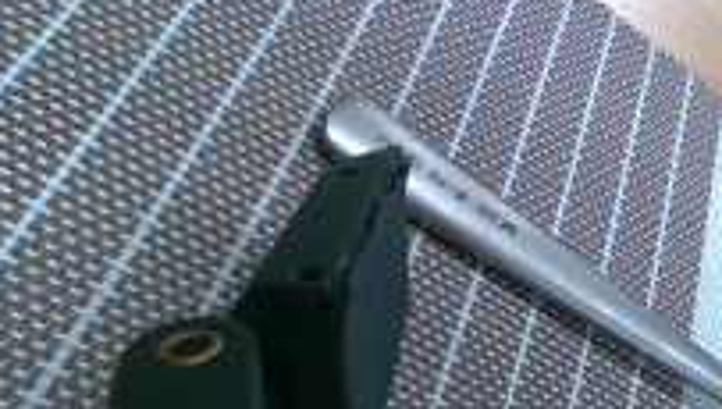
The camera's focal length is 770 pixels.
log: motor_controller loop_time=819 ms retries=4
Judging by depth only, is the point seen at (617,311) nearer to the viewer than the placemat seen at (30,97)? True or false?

false

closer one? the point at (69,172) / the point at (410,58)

Should be the point at (69,172).

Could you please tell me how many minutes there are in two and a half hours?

150 minutes

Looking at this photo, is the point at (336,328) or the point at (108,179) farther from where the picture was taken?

The point at (108,179), by depth.

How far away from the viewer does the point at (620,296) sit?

146 millimeters.

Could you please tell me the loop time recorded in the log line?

819 ms

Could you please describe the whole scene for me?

A shiny silver handle, which looks like part of a piece of cutlery, lies diagonally on a woven brown and white mat with pale stripes. A dark gripper reaches in from the bottom of the view, with its tip close to the handle. A bit of light wood-coloured surface shows in the top right corner.

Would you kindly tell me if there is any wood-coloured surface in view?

Yes, there is some in the top right corner.

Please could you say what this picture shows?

It shows a dark gripper next to a silver, utensil-like handle resting on a striped woven mat.

